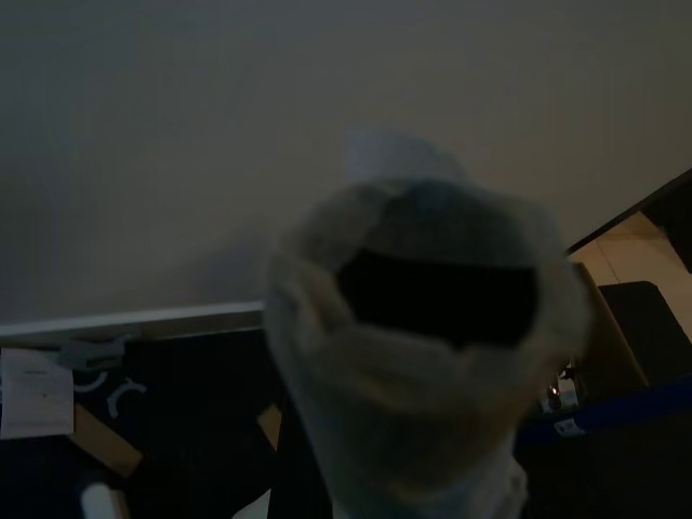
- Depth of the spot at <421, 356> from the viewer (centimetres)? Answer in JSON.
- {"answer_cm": 8.4}
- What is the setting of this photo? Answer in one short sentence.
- It is a dim indoor space with a plain wall and a dark surface below it that has a few items on it.
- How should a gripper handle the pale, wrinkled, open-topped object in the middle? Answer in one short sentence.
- Grip it gently by its side, since it looks thin and could crumple or tear.
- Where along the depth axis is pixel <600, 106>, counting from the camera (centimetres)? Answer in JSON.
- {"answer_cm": 43.9}
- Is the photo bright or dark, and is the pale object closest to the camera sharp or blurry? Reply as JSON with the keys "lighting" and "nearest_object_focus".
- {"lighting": "dark", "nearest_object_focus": "blurry"}
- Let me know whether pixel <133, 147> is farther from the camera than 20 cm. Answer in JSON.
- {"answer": true}
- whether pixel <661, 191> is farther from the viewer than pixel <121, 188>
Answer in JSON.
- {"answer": true}
